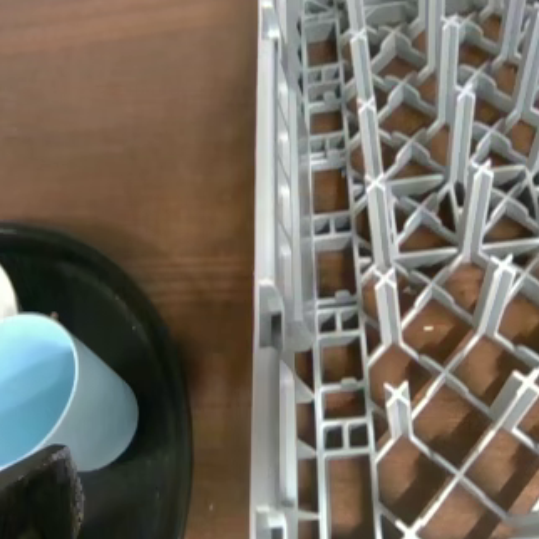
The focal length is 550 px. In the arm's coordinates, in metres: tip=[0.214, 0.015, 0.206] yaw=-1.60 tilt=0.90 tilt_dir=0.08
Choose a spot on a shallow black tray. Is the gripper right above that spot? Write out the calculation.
Shallow black tray: pixel (72, 285)
Going straight down, the gripper lands at: (389, 524)
Gap right in the picture ≈ -0.217 m
Gap up in the picture ≈ 0.154 m
Picture right, in the arm's axes = (cos(yaw), sin(yaw)) = (cos(-1.60), sin(-1.60)) = (-0.029, -1.000)
Picture up, in the arm's axes = (-sin(yaw), cos(yaw)) = (1.000, -0.029)
Move = gap right × picture right + gap up × picture up = -0.217 × (-0.029, -1.000) + 0.154 × (1.000, -0.029) = (0.160, 0.213) m
New position = tip + move = (0.214, 0.015) + (0.160, 0.213) = (0.374, 0.228) m
Distance to move = √(0.160² + 0.213²) = 0.266 m
Lined up (within 0.02 m)? 0.266 ≥ 0.02, so no
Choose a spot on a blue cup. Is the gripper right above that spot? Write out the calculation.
Blue cup: pixel (30, 395)
Going straight down, the gripper lands at: (389, 524)
Gap right in the picture ≈ -0.199 m
Gap up in the picture ≈ 0.065 m
Picture right, in the arm's axes = (cos(yaw), sin(yaw)) = (cos(-1.60), sin(-1.60)) = (-0.029, -1.000)
Picture up, in the arm's axes = (-sin(yaw), cos(yaw)) = (1.000, -0.029)
Move = gap right × picture right + gap up × picture up = -0.199 × (-0.029, -1.000) + 0.065 × (1.000, -0.029) = (0.071, 0.197) m
New position = tip + move = (0.214, 0.015) + (0.071, 0.197) = (0.285, 0.212) m
Distance to move = √(0.071² + 0.197²) = 0.209 m
Lined up (within 0.02 m)? 0.209 ≥ 0.02, so no
